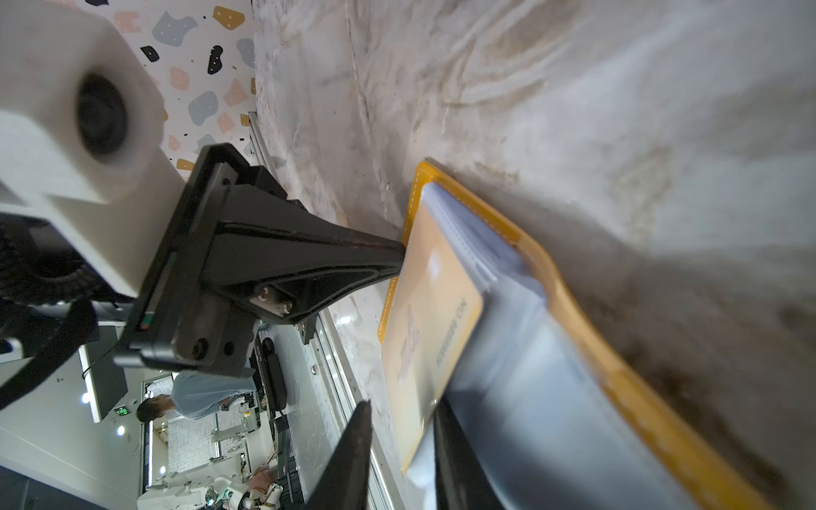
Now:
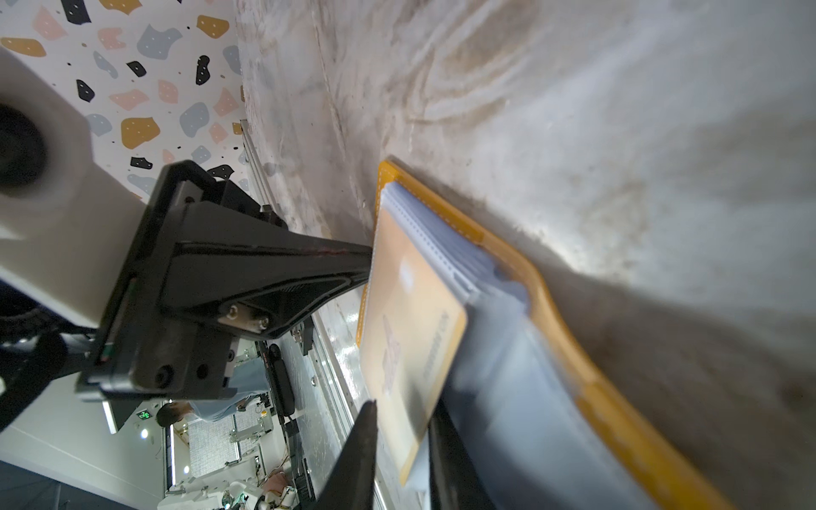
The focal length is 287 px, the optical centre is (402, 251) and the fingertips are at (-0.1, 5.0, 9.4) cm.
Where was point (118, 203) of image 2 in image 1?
[165, 179]
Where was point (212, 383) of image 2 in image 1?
[236, 360]
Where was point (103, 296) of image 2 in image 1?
[143, 267]
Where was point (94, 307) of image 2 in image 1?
[135, 277]
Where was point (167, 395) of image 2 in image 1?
[197, 368]
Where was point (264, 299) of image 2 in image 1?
[292, 285]
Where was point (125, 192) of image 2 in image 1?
[171, 169]
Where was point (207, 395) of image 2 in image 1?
[232, 371]
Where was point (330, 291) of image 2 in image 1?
[357, 282]
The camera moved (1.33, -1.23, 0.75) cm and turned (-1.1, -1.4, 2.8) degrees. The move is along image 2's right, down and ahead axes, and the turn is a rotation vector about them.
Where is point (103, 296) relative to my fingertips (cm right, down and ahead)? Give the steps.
In image 1: (143, 267)
Lens distortion: small
With the camera's turn undone = (143, 267) rotated by (1.1, 1.4, -2.8) degrees = (157, 273)
Disparity in x = 157 − 103 = 54 px
Pixels from centre = 157 − 402 = -245 px
Depth = (focal length × move right − pixels from centre × move ahead) ÷ disparity = (287 × 1.33 − (-245) × 0.75) ÷ 54 = (381.71 − (-183.75)) ÷ 54 = 565.46 ÷ 54 = 10.5 cm
Right of the camera ≈ -11.0 cm
Down from the camera ≈ 1.5 cm
From the fingertips = (right, down, depth) − fingertips = (-11.0, 1.5, 10.5) − (-0.1, 5.0, 9.4) = (-10.9, -3.5, 1.1) cm
If I closed now, would that point be between the fingertips? no
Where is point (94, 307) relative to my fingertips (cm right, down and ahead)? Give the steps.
In image 1: (135, 277)
Lens distortion: small
With the camera's turn undone = (135, 277) rotated by (1.1, 1.4, -2.8) degrees = (150, 283)
Disparity in x = 150 − 94 = 56 px
Pixels from centre = 150 − 402 = -252 px
Depth = (focal length × move right − pixels from centre × move ahead) ÷ disparity = (287 × 1.33 − (-252) × 0.75) ÷ 56 = (381.71 − (-189)) ÷ 56 = 570.71 ÷ 56 = 10.2 cm
Right of the camera = (x − centre x) × depth ÷ focal length = (94 − 402) × 10.2 ÷ 287 = -10.9 cm
Down from the camera = (y − centre y) × depth ÷ focal length = (307 − 251) × 10.2 ÷ 287 = 2.0 cm
From the fingertips = (right, down, depth) − fingertips = (-10.9, 2.0, 10.2) − (-0.1, 5.0, 9.4) = (-10.8, -3.0, 0.8) cm
If I closed now, would that point be between the fingertips? no
